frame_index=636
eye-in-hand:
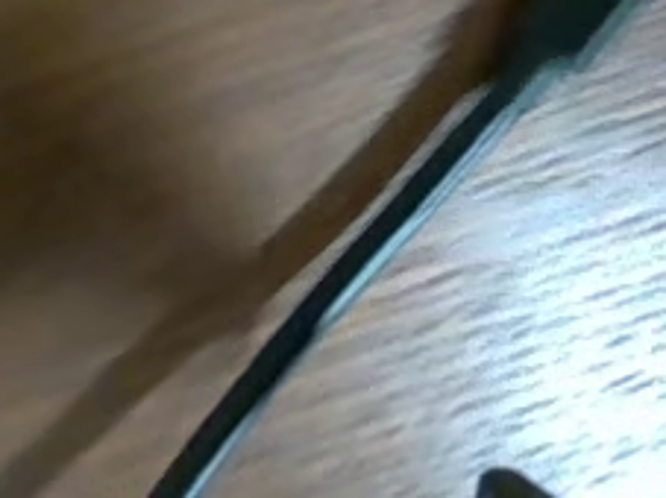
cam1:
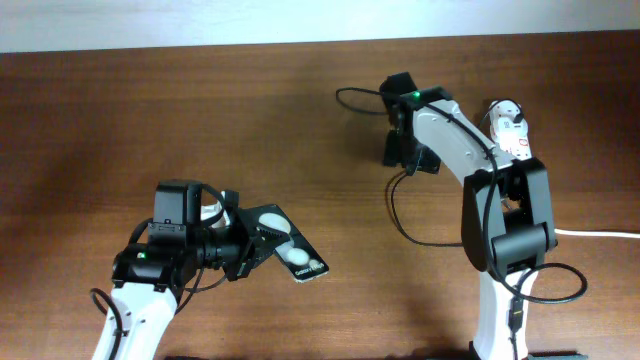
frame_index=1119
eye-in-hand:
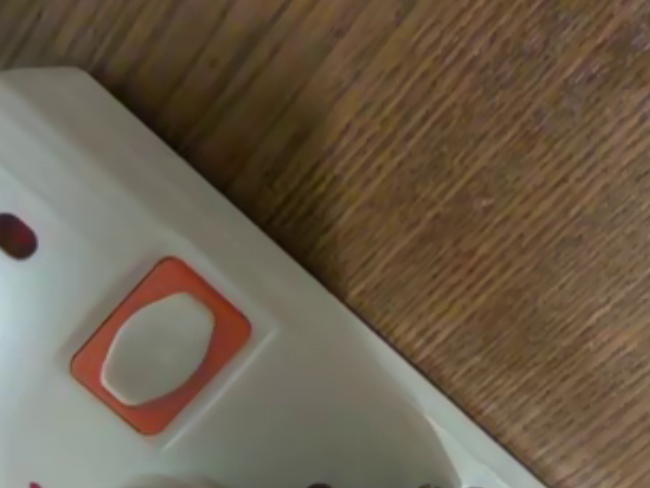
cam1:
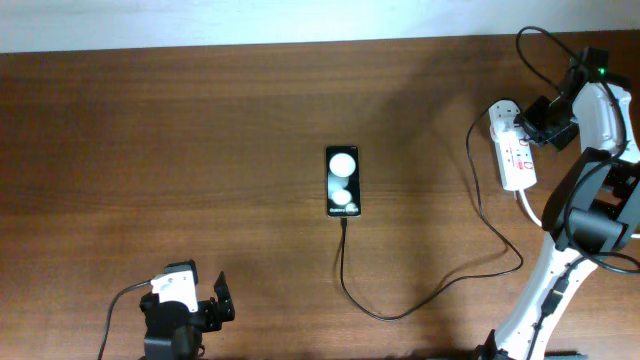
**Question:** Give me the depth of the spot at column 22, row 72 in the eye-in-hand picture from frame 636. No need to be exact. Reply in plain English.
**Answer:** The depth at the spot at column 22, row 72 in the eye-in-hand picture from frame 636 is 0.10 meters.

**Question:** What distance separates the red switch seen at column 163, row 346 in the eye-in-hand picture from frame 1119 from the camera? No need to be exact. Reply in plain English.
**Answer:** The camera's distance to the red switch seen at column 163, row 346 in the eye-in-hand picture from frame 1119 comes out to 0.10 meters.

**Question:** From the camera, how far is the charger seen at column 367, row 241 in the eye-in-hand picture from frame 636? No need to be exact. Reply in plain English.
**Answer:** The z-distance from the camera to the charger seen at column 367, row 241 in the eye-in-hand picture from frame 636 is 0.12 meters.

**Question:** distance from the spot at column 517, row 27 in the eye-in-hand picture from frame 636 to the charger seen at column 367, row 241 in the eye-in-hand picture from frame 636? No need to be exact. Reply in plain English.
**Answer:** The distance of the spot at column 517, row 27 in the eye-in-hand picture from frame 636 from the charger seen at column 367, row 241 in the eye-in-hand picture from frame 636 is about 0.03 meters.

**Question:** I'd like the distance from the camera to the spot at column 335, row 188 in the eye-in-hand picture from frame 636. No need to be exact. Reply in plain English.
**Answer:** The camera is separated from the spot at column 335, row 188 in the eye-in-hand picture from frame 636 by 0.12 meters.

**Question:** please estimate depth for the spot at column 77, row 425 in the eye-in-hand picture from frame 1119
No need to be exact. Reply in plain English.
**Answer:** The camera is separated from the spot at column 77, row 425 in the eye-in-hand picture from frame 1119 by 0.11 meters.

